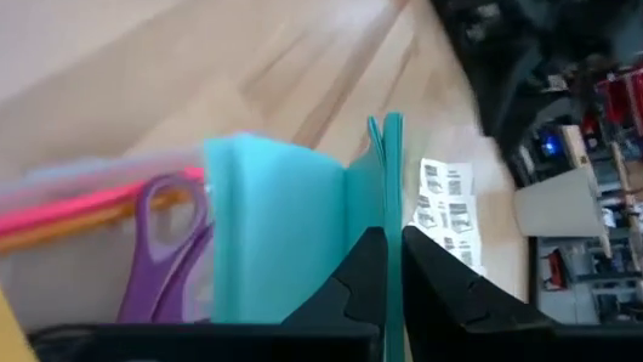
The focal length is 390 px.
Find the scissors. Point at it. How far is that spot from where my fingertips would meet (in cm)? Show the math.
Where the fingertips would meet: at (388, 241), depth ~ 10.9 cm
Scissors: at (164, 261), depth ~ 20.5 cm
Ahead = object depth - fingertip depth = 20.5 - 10.9 = 9.6 cm
Right of the fingertips ~ -10.8 cm
Down from the fingertips ~ 2.8 cm
Straight-line distance = sqrt(ahead**2 + right**2 + down**2) = sqrt(9.6**2 + (-10.8)**2 + 2.8**2) = 14.7 cm
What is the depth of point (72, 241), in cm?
17.8
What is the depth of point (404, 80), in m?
0.518
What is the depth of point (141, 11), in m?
0.229
